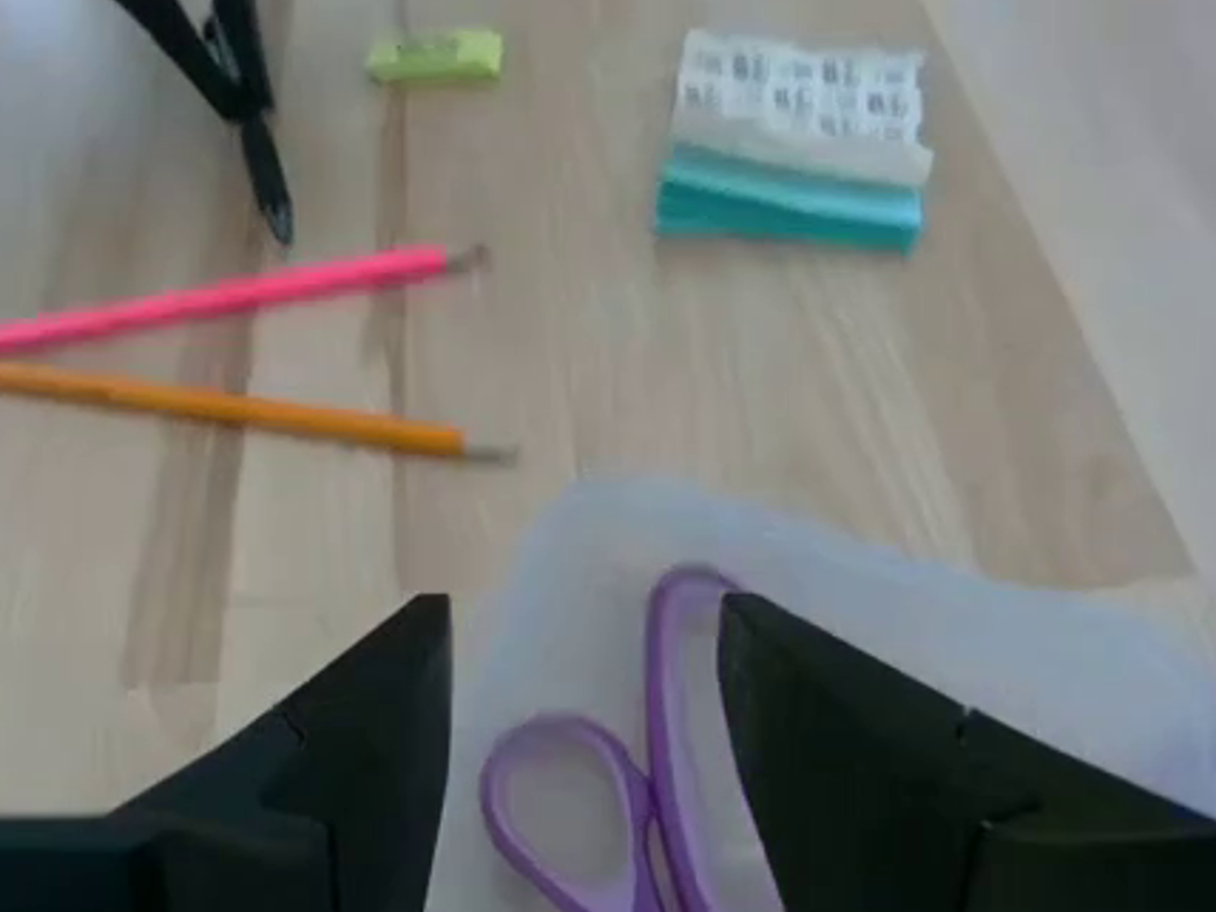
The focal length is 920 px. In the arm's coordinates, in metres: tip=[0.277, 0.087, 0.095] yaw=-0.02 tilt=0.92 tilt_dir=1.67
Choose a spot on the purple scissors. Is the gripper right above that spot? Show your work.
Purple scissors: pixel (654, 779)
Spot straight below the gripper: (621, 804)
Gap right in the image ≈ 0.007 m
Gap up in the image ≈ 0.005 m
Image right, in the arm's axes = (cos(yaw), sin(yaw)) = (cos(-0.02), sin(-0.02)) = (1.000, -0.020)
Image up, in the arm's axes = (-sin(yaw), cos(yaw)) = (0.020, 1.000)
Move = gap right * image right + gap up * image up = 0.007 * (1.000, -0.020) + 0.005 * (0.020, 1.000) = (0.007, 0.005) m
Target = tip + move = (0.277, 0.087) + (0.007, 0.005) = (0.284, 0.092) m
Distance to move = sqrt(0.007^2 + 0.005^2) = 0.009 m
Lined up (within 0.02 m)? 0.009 < 0.02, so yes
